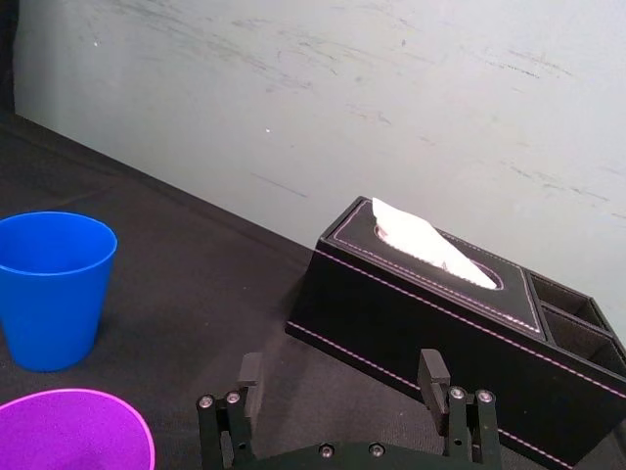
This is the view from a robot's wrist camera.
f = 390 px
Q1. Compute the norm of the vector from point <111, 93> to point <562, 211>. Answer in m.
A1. 0.856 m

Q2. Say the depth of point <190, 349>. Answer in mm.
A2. 280 mm

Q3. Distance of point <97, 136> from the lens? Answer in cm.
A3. 83.3 cm

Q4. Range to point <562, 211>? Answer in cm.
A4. 57.8 cm

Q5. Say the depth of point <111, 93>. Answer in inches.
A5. 30.7 in

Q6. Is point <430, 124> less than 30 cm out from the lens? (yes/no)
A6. no

